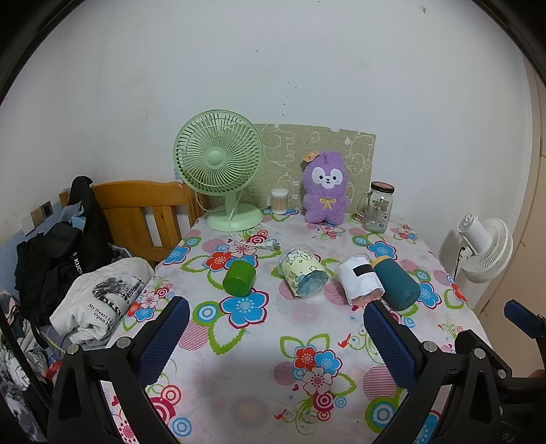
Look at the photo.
Prompt: Work out the camera-relative left/right, up/down and forward/back move that takes the solid green cup @ 239,278 to the spot where the mint green fan @ 218,150 is.
Response: Left 6.6 centimeters; up 26.4 centimeters; forward 8.3 centimeters.

Prompt: So the gripper opens to 2 centimeters. Is the solid green cup too wide for it?
Response: Yes.

